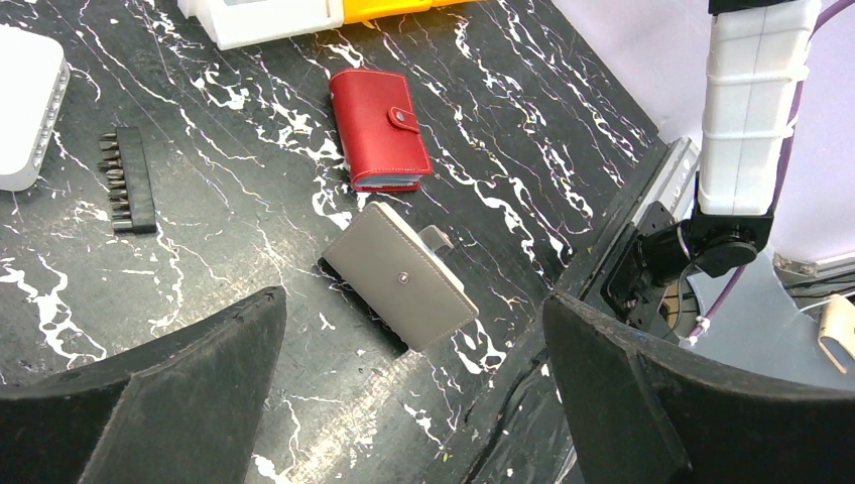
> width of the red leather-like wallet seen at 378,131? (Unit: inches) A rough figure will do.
3
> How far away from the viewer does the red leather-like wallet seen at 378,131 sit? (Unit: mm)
368
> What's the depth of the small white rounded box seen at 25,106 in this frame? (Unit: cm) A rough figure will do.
26
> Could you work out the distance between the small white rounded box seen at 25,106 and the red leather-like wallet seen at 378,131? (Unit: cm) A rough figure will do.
23
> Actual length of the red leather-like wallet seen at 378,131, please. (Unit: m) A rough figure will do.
0.11
